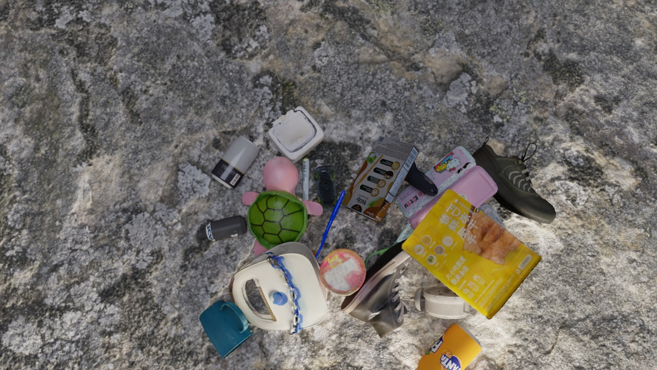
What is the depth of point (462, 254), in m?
0.921
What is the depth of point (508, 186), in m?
1.030
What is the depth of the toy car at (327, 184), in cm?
109.4
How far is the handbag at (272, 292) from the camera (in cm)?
101.2
